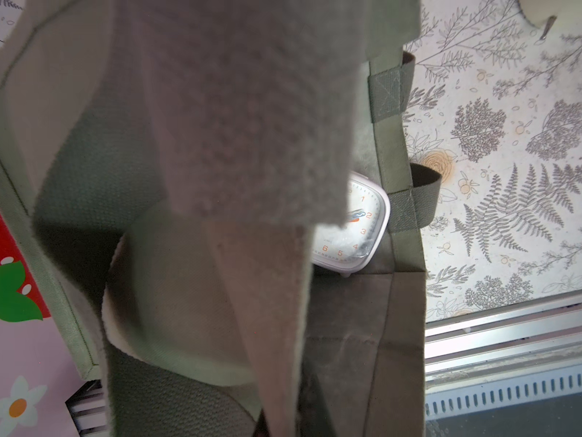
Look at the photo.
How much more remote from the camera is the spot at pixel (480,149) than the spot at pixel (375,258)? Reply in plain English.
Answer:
The additional distance from the camera to the spot at pixel (480,149), beyond the spot at pixel (375,258), is 4 cm.
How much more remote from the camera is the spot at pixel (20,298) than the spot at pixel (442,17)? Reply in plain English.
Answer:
The additional distance from the camera to the spot at pixel (20,298), beyond the spot at pixel (442,17), is 9 cm.
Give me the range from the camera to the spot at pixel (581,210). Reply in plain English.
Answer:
In this image, the depth of the spot at pixel (581,210) is roughly 28 cm.
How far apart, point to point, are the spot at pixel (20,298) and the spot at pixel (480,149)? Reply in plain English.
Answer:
As the crow flies, the spot at pixel (20,298) to the spot at pixel (480,149) is 63 cm.
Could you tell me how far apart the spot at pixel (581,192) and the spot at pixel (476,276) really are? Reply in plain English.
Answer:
distance from the spot at pixel (581,192) to the spot at pixel (476,276) is roughly 14 cm
